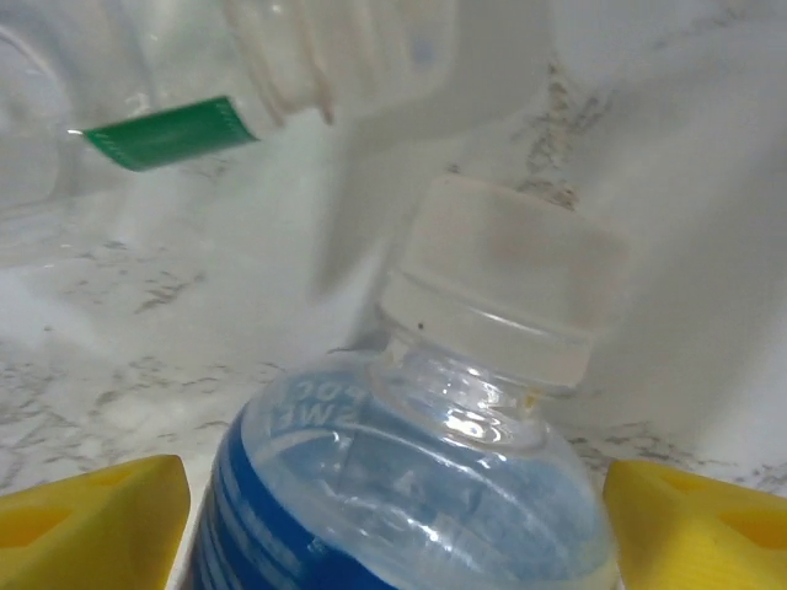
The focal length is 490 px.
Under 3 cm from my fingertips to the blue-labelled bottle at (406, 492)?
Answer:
Yes
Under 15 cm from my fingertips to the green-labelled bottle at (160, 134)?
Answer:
Yes
